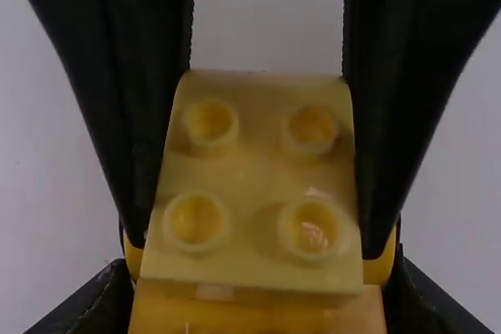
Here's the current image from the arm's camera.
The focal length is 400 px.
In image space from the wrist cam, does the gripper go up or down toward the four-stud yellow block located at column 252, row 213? up
